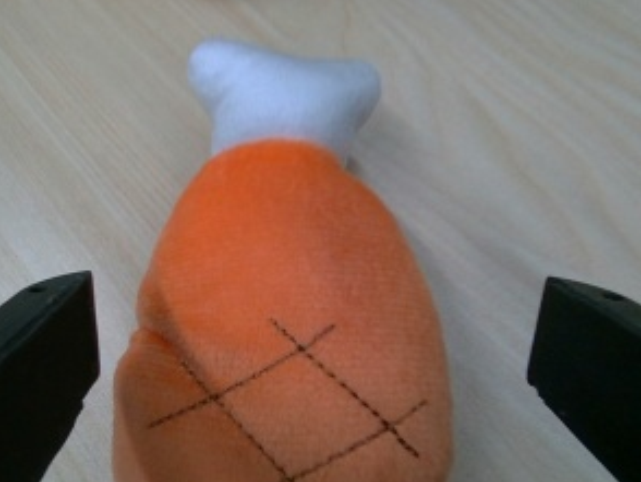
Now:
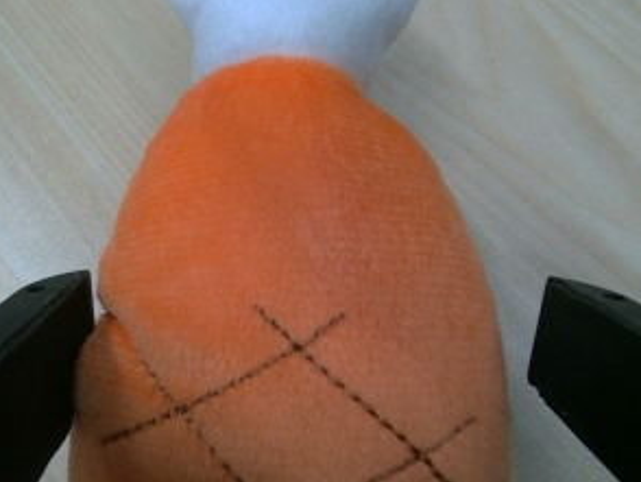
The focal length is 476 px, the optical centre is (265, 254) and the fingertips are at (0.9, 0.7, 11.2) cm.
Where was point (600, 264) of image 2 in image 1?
[531, 290]
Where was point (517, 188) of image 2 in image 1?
[462, 229]
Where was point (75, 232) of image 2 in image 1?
[103, 273]
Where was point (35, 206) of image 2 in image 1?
[70, 252]
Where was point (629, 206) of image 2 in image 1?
[553, 241]
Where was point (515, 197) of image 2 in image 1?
[460, 236]
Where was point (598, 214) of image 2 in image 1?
[528, 249]
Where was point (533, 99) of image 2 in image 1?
[472, 157]
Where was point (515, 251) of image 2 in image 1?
[461, 280]
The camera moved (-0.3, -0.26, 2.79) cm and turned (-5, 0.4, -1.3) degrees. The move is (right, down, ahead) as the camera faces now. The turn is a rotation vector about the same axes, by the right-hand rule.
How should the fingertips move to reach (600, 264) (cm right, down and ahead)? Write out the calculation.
Match in image 1: (531, 290)
Lens distortion: small
Corrected for the turn = (531, 290) rotated by (5, -0.4, 1.3) degrees = (525, 254)
Shift in x = 525 - 600 = -75 px
Pixels from centre = 525 - 265 = 260 px
Depth = (focal length × move right - pixels from centre × move ahead) / shift = (476 × (-0.3) - 260 × 2.79) / (-75) = (-142.8 - 725.4) / (-75) = -868.2 / (-75) = 11.6 cm
Right of the camera = (x - centre x) × depth / focal length = (600 - 265) × 11.6 / 476 = 8.2 cm
Down from the camera = (y - centre y) × depth / focal length = (264 - 254) × 11.6 / 476 = 0.2 cm
From the fingertips = (right, down, depth) - fingertips = (8.2, 0.2, 11.6) - (0.9, 0.7, 11.2) = (7.3, -0.5, 0.4) cm
Between the fingers? no
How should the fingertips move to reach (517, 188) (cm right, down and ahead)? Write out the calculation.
Match in image 1: (462, 229)
Lens distortion: small
Corrected for the turn = (462, 229) rotated by (5, -0.4, 1.3) degrees = (461, 192)
Shift in x = 461 - 517 = -56 px
Pixels from centre = 461 - 265 = 196 px
Depth = (focal length × move right - pixels from centre × move ahead) / shift = (476 × (-0.3) - 196 × 2.79) / (-56) = (-142.8 - 546.84) / (-56) = -689.64 / (-56) = 12.3 cm
Right of the camera = (x - centre x) × depth / focal length = (517 - 265) × 12.3 / 476 = 6.5 cm
Down from the camera = (y - centre y) × depth / focal length = (188 - 254) × 12.3 / 476 = -1.7 cm
From the fingertips = (right, down, depth) - fingertips = (6.5, -1.7, 12.3) - (0.9, 0.7, 11.2) = (5.6, -2.4, 1.1) cm
Between the fingers? no
